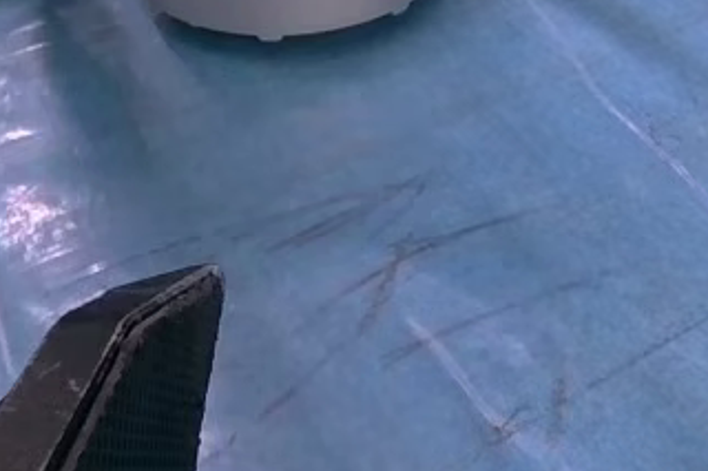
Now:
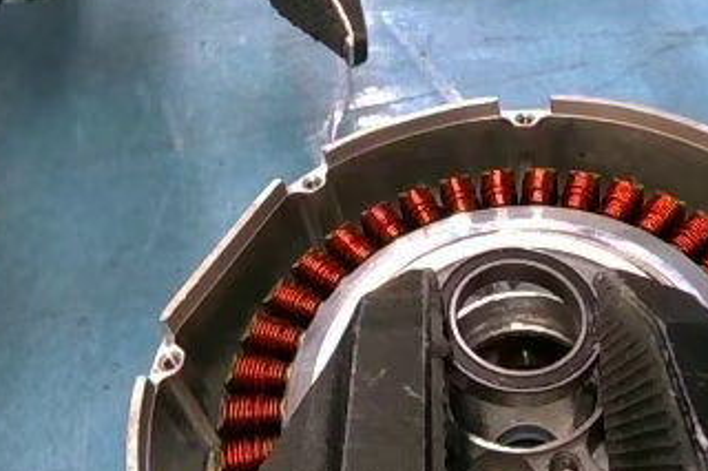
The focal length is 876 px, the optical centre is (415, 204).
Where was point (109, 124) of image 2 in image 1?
out of view
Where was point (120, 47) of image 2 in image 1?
out of view
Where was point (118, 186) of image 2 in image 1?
out of view
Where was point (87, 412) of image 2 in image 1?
out of view
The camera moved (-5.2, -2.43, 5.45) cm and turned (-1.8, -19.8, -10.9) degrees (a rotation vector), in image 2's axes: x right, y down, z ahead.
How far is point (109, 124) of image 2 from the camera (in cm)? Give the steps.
In image 1: out of view, so can't triangulate
Estimated depth ≈ 20.2 cm
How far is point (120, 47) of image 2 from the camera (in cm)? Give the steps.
In image 1: out of view, so can't triangulate
Estimated depth ≈ 22.3 cm
